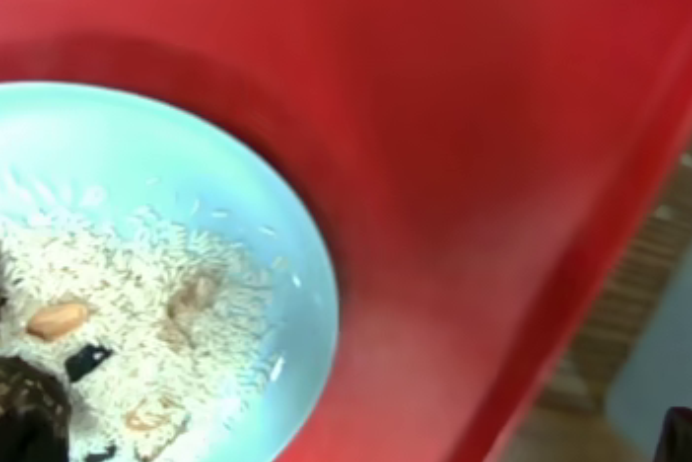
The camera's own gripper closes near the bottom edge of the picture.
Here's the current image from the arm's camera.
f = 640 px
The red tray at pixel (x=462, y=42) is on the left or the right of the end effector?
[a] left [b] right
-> b
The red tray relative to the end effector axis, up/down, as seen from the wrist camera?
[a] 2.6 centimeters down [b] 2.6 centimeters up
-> b
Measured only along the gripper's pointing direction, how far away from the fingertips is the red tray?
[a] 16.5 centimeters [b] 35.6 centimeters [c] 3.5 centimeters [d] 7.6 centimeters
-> a
